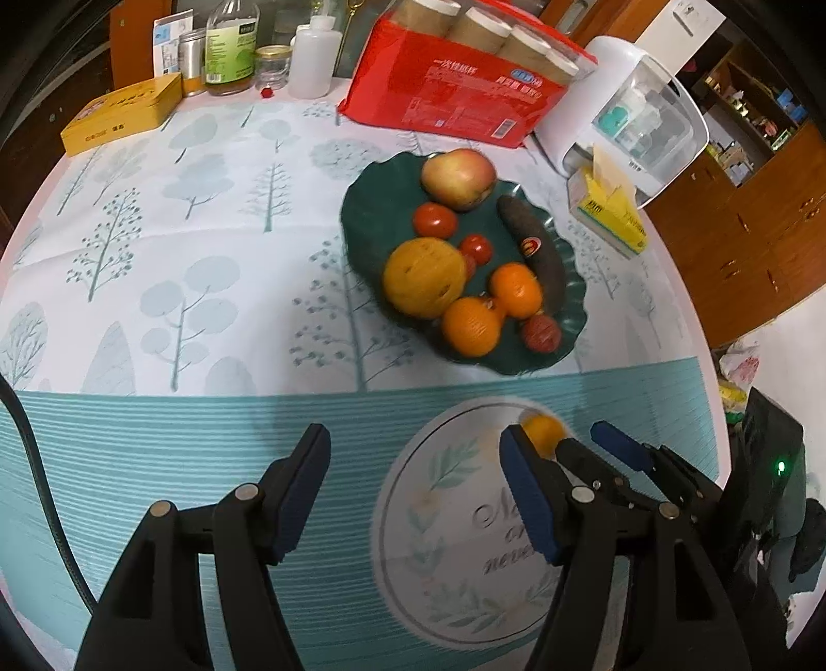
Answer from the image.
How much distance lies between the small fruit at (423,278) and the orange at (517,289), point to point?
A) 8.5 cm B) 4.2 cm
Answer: A
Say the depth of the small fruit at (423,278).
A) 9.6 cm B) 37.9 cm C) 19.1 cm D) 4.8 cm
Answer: C
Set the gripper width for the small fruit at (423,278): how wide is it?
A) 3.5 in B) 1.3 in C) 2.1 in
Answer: C
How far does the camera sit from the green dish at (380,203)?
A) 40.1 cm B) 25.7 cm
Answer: B
